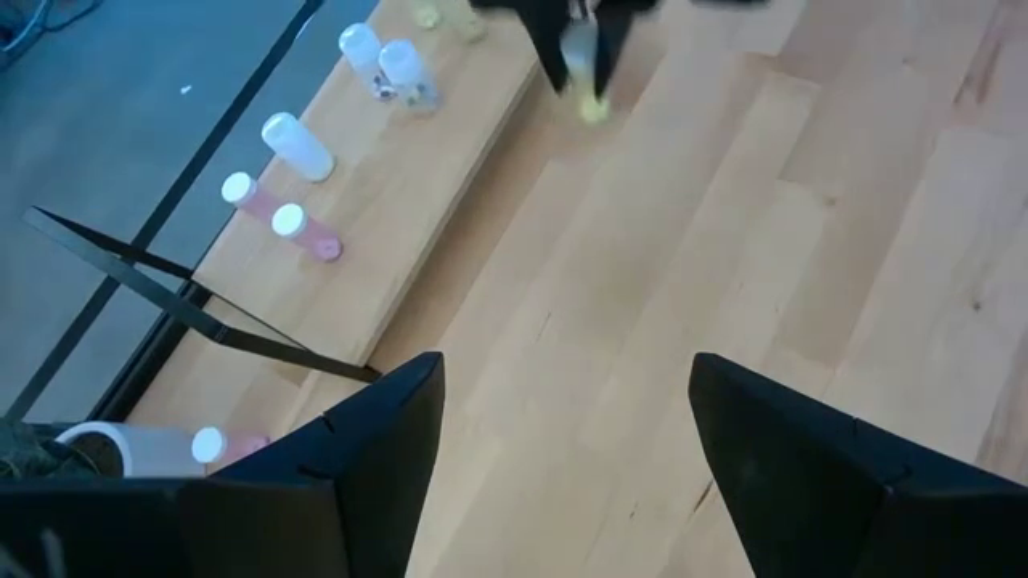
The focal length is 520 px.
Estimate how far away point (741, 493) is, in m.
0.087
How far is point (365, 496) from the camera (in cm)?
6.8
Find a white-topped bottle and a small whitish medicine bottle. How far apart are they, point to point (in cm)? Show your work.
White-topped bottle: at (294, 143), depth: about 43.5 cm
Small whitish medicine bottle: at (408, 74), depth: about 43.0 cm
Gap in the image plane: about 11.2 cm
Depth gap = 43.5 - 43.0 = 0.5 cm
Total distance = sqrt(gap in the image plane^2 + depth gap^2) = sqrt(11.2^2 + 0.5^2) = 11.2 cm
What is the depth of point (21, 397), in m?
1.641
